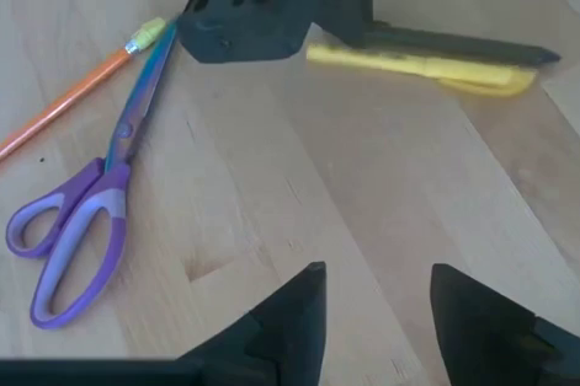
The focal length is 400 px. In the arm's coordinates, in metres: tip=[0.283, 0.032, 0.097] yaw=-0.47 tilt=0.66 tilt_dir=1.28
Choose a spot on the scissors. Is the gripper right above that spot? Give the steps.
Scissors: pixel (91, 192)
Spot straight below the gripper: (389, 312)
Gap right in the image ≈ -0.173 m
Gap up in the image ≈ 0.068 m
Image right, in the arm's axes = (cos(yaw), sin(yaw)) = (cos(-0.47), sin(-0.47)) = (0.892, -0.453)
Image up, in the arm's axes = (-sin(yaw), cos(yaw)) = (0.453, 0.892)
Move = gap right × image right + gap up × image up = -0.173 × (0.892, -0.453) + 0.068 × (0.453, 0.892) = (-0.124, 0.139) m
Target = tip + move = (0.283, 0.032) + (-0.124, 0.139) = (0.159, 0.171) m
Distance to move = √((-0.124)² + 0.139²) = 0.186 m
Lined up (within 0.02 m)? 0.186 ≥ 0.02, so no
